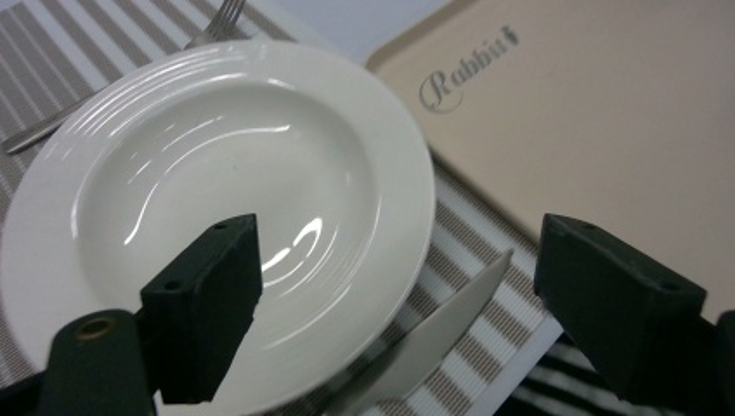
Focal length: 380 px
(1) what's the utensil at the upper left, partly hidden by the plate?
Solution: a metal fork
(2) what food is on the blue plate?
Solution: The plate is white, not blue, and there's no food on it.
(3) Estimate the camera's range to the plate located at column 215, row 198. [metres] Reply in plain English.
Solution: The camera is 0.218 m from the plate located at column 215, row 198.
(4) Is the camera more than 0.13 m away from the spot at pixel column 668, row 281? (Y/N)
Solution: N
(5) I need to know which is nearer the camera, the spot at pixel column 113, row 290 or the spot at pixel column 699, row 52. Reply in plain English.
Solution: It looks like the spot at pixel column 113, row 290 is nearer.
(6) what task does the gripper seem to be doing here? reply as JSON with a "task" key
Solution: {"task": "setting or clearing a table place setting"}
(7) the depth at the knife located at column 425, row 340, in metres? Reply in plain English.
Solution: Roughly 0.188 m.
